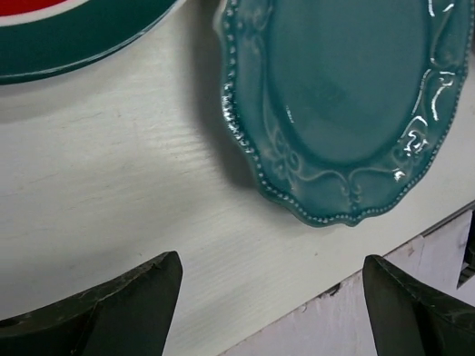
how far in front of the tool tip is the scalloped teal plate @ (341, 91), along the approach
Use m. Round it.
That'd be 0.11 metres.

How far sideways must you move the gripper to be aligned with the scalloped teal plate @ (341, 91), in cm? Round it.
Maybe 4 centimetres right.

